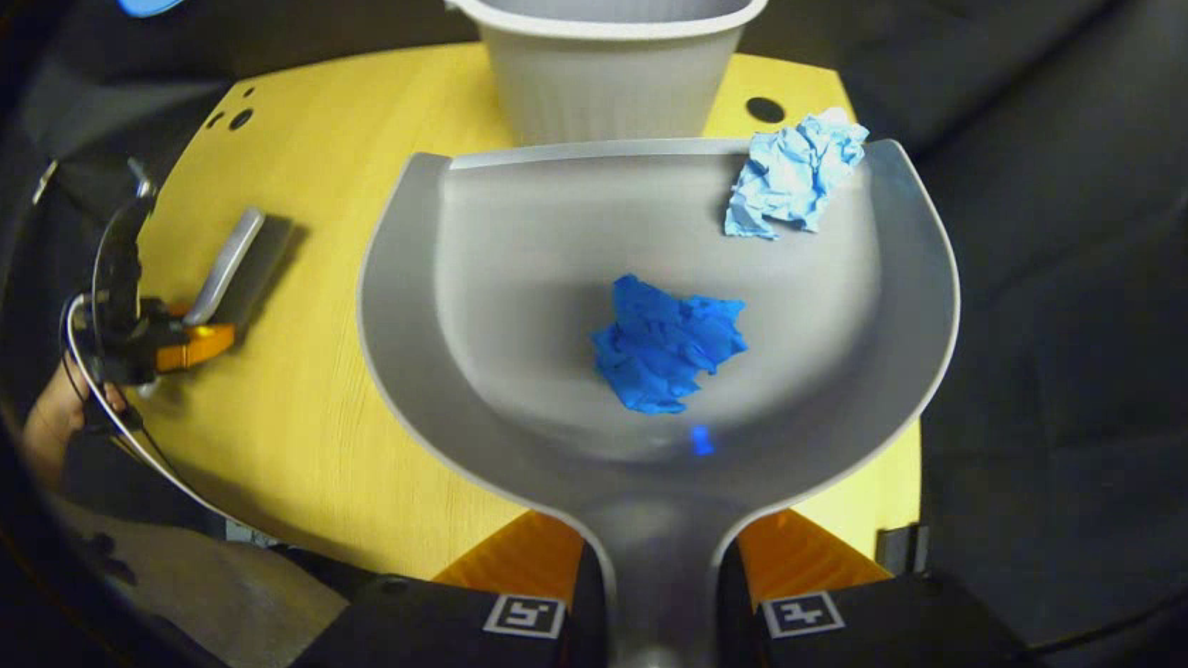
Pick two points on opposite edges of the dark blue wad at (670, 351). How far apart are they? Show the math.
Physical span ≈ 4.6 cm
Endpoints: (595, 334), (721, 364)
Span in pixels = √((721 - 595)² + (364 - 334)²) = 130 px
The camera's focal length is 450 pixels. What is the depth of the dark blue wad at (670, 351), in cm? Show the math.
Distance from the camera = focal length · physical span / span in pixels = 450 · 4.6 / 130 = 15.9 cm
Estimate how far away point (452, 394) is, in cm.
13.9
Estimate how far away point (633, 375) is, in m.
0.153
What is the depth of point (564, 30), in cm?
20.5
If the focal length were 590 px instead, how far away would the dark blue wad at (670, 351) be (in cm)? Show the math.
Distance from the camera = focal length · physical span / span in pixels = 590 · 4.6 / 130 = 20.9 cm
